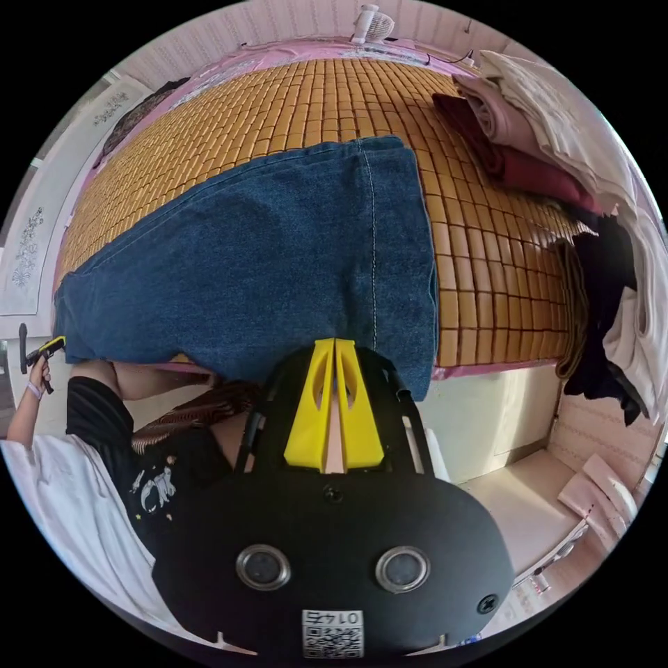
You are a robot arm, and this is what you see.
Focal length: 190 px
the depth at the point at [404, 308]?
It's roughly 15.3 centimetres from the lens.
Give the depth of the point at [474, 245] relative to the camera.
Looks like 15.9 centimetres.
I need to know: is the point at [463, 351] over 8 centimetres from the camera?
yes
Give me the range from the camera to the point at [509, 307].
The depth is 15.7 centimetres.
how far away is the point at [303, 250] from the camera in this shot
About 15.8 centimetres from the camera.
